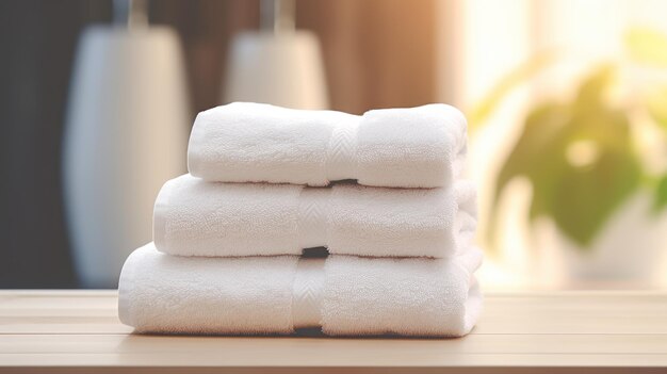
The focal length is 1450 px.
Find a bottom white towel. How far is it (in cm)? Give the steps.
Position in the image: (301, 294)
Opposite edges: (118, 291), (480, 294)
Apparent size = sqrt((480 - 118)^2 + (294 - 291)^2) = 362 px
Real size ≈ 31.6 cm
Depth = focal length * real size / apparent size = 1450 * 31.6 / 362 = 126.6 cm
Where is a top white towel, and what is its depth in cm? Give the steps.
Position in the image: (328, 145)
Opposite edges: (190, 145), (465, 147)
Apparent size = sqrt((465 - 190)^2 + (147 - 145)^2) = 275 px
Real size ≈ 24.2 cm
Depth = focal length * real size / apparent size = 1450 * 24.2 / 275 = 127.6 cm
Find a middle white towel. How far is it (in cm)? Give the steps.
Position in the image: (310, 220)
Opposite edges: (153, 216), (476, 220)
Apparent size = sqrt((476 - 153)^2 + (220 - 216)^2) = 323 px
Real size ≈ 28.4 cm
Depth = focal length * real size / apparent size = 1450 * 28.4 / 323 = 127.5 cm
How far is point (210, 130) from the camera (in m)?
1.29
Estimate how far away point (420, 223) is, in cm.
125.4
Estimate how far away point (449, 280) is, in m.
1.26
